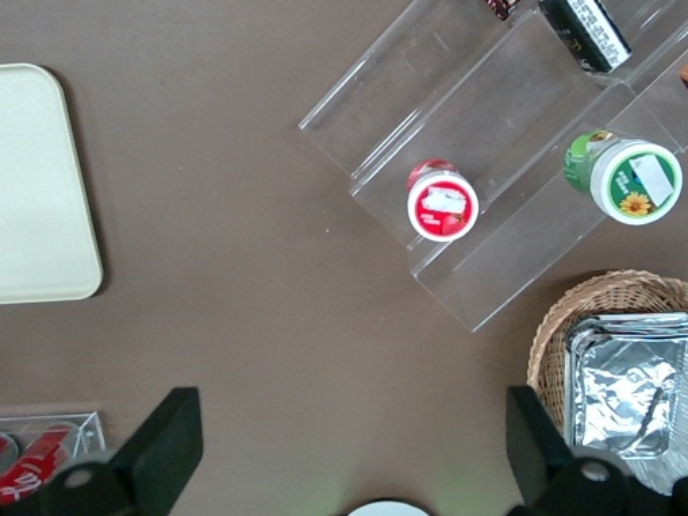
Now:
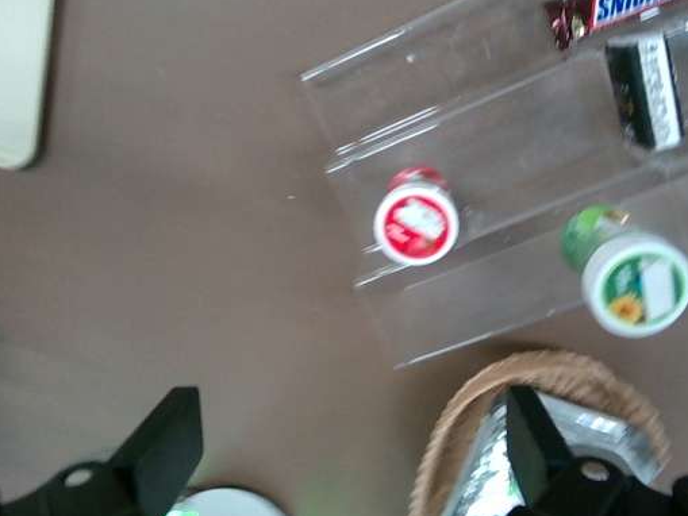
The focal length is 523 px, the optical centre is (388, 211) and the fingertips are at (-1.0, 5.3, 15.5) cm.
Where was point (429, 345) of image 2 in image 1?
[491, 303]
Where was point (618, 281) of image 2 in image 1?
[619, 186]
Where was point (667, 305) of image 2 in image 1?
[667, 188]
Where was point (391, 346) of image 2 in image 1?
[460, 318]
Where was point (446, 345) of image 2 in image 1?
[505, 298]
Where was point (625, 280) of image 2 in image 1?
[624, 183]
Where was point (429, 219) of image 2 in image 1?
[451, 198]
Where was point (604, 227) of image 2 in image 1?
[594, 148]
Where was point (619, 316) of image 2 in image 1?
[632, 213]
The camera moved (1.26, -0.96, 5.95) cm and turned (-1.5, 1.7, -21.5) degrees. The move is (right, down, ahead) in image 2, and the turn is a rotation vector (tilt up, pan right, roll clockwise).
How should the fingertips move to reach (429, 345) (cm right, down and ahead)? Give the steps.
Same point in image 1: (491, 303)
Lens distortion: small
Corrected for the turn = (491, 303) rotated by (1.5, -1.7, 21.5) degrees = (437, 317)
Disparity in y = 317 - 345 = -28 px
Pixels from centre = 317 - 211 = 106 px
Depth = (focal length * move down - pixels from centre * move ahead) / disparity = (523 * (-0.96) - 106 * 5.95) / (-28) = (-502.08 - 630.7) / (-28) = -1132.78 / (-28) = 40.5 cm
Right of the camera = (x - centre x) * depth / focal length = (429 - 388) * 40.5 / 523 = 3.2 cm
Down from the camera = (y - centre y) * depth / focal length = (345 - 211) * 40.5 / 523 = 10.4 cm
Offset = (right, down, depth) - fingertips = (3.2, 10.4, 40.5) - (-1.0, 5.3, 15.5) = (4.2, 5.1, 25.0) cm
Between the fingers? no
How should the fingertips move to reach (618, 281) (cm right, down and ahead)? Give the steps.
Same point in image 1: (619, 186)
Lens distortion: small
Corrected for the turn = (619, 186) rotated by (1.5, -1.7, 21.5) degrees = (597, 255)
Disparity in y = 255 - 281 = -26 px
Pixels from centre = 255 - 211 = 44 px
Depth = (focal length * move down - pixels from centre * move ahead) / disparity = (523 * (-0.96) - 44 * 5.95) / (-26) = (-502.08 - 261.8) / (-26) = -763.88 / (-26) = 29.4 cm
Right of the camera = (x - centre x) * depth / focal length = (618 - 388) * 29.4 / 523 = 12.9 cm
Down from the camera = (y - centre y) * depth / focal length = (281 - 211) * 29.4 / 523 = 3.9 cm
Offset = (right, down, depth) - fingertips = (12.9, 3.9, 29.4) - (-1.0, 5.3, 15.5) = (13.9, -1.4, 13.9) cm
Between the fingers? no
